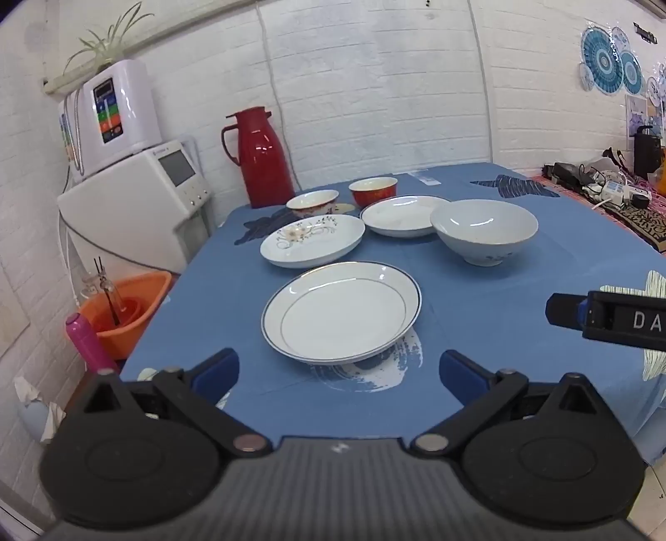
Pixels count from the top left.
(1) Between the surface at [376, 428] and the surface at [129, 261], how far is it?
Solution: Approx. 86.2 centimeters.
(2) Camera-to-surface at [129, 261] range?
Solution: Approx. 76.0 centimeters.
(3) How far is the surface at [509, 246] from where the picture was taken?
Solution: Approx. 33.3 centimeters.
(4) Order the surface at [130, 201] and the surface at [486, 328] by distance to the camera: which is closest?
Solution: The surface at [486, 328].
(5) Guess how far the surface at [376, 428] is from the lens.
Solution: Approx. 23.4 centimeters.
